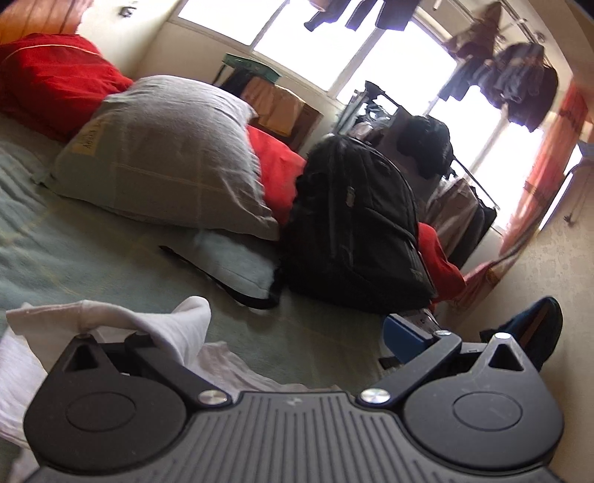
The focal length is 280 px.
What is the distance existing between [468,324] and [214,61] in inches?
109.89

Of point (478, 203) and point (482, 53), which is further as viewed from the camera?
point (478, 203)

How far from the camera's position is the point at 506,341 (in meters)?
0.07

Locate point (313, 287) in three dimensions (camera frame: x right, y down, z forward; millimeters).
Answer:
(35, 66, 489)

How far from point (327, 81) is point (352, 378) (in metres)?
2.31

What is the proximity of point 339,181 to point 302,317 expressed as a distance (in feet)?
0.85

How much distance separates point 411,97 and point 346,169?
2.21m

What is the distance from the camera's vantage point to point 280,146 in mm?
900

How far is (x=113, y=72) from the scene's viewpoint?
0.65 m

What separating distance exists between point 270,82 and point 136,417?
1704mm

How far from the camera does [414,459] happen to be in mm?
38

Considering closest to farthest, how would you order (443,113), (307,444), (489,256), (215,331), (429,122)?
(307,444), (215,331), (429,122), (489,256), (443,113)

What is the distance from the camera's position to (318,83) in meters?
2.03

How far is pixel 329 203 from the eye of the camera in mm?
489

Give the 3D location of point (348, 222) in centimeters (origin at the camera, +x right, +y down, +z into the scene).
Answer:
(9.3, -4.8, 46.8)

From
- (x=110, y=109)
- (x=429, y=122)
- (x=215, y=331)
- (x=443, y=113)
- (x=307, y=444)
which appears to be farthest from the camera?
(x=443, y=113)

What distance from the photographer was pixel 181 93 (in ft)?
1.83

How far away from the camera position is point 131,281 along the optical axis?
12.54 inches

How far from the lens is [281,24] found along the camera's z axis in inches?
67.61

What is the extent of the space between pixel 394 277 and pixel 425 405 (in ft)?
1.45

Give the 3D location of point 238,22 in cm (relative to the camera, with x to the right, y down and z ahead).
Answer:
(-45.9, -187.4, 167.6)

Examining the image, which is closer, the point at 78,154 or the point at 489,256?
the point at 78,154

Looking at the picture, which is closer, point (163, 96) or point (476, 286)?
point (163, 96)
